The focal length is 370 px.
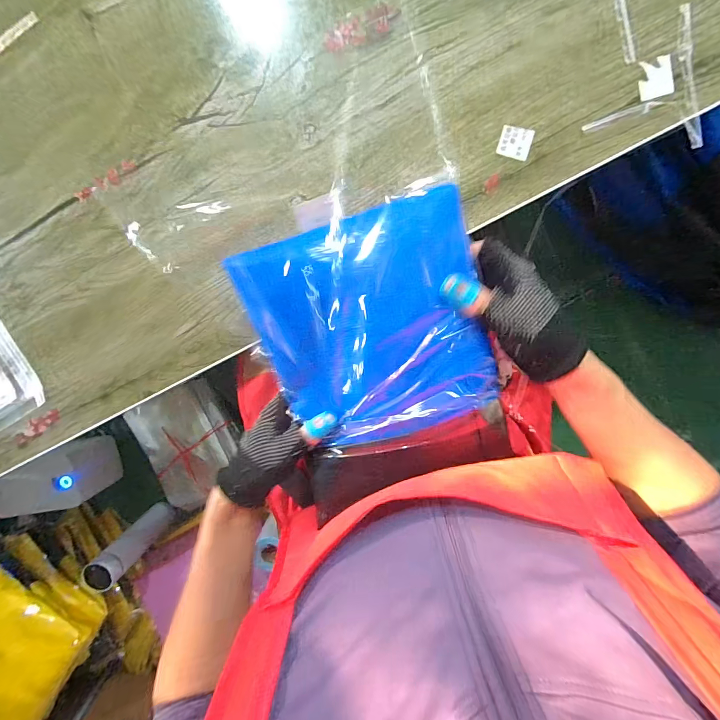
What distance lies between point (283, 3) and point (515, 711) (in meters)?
0.54

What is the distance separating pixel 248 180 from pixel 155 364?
0.22 m

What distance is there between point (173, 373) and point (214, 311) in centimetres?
8.5

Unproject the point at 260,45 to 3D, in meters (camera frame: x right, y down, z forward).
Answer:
(-0.096, -0.304, 0.359)

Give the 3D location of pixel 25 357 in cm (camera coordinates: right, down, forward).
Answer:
(-37.3, -0.3, 41.4)

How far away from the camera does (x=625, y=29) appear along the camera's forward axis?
1.114 feet

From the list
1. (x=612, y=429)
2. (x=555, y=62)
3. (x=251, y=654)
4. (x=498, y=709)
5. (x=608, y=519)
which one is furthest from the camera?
(x=555, y=62)

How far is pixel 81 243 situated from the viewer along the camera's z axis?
396 mm

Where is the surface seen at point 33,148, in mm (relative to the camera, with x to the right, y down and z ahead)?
(-340, -220, 388)

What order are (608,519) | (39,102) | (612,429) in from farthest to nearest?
(39,102) → (612,429) → (608,519)

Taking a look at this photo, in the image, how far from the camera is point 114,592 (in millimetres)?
785

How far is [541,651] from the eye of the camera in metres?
0.17

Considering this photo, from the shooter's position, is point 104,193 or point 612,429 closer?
point 612,429

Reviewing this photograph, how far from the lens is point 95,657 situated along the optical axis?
800mm

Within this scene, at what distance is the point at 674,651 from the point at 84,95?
615mm

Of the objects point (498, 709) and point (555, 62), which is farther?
point (555, 62)

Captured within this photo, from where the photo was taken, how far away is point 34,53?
1.241ft

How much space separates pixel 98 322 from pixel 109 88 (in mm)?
239

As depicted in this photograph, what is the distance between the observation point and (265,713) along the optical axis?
18.1 centimetres

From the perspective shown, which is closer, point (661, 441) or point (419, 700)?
point (419, 700)

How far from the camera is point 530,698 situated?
0.15 m

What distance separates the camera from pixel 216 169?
0.38 metres

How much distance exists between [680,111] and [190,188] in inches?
18.76
